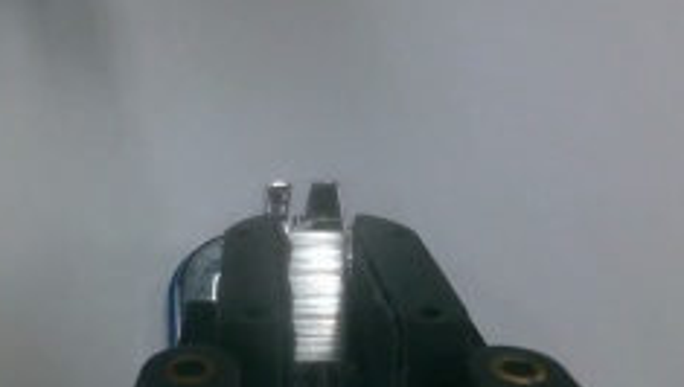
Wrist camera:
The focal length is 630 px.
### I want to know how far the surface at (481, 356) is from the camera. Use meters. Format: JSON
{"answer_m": 0.073}

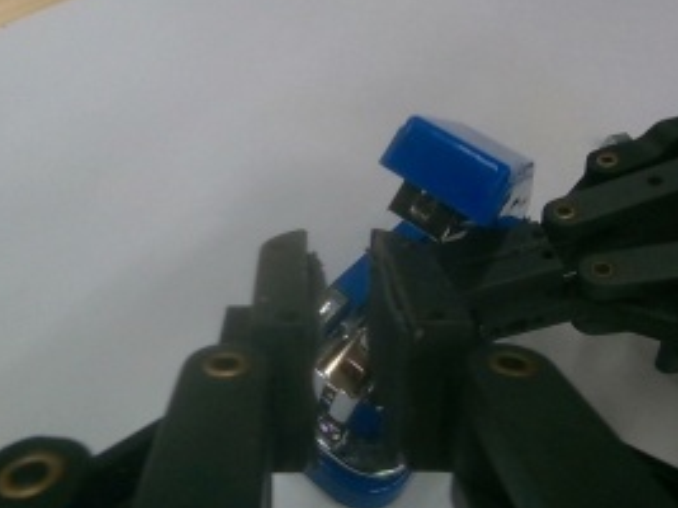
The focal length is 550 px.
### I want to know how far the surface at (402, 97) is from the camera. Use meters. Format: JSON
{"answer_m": 0.284}

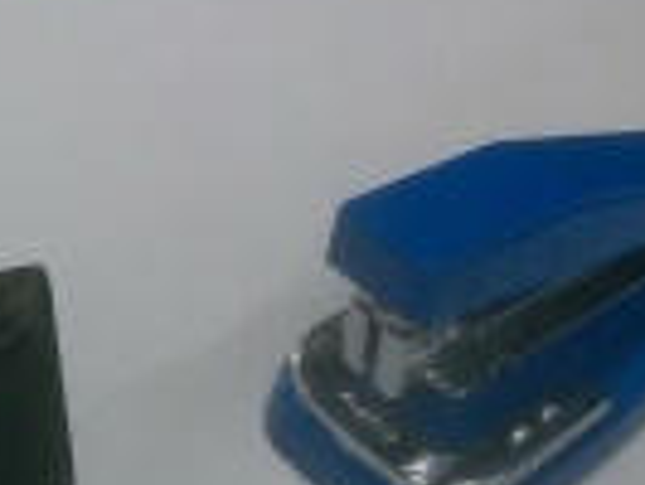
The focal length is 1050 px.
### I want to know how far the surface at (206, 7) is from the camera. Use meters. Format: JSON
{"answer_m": 0.363}

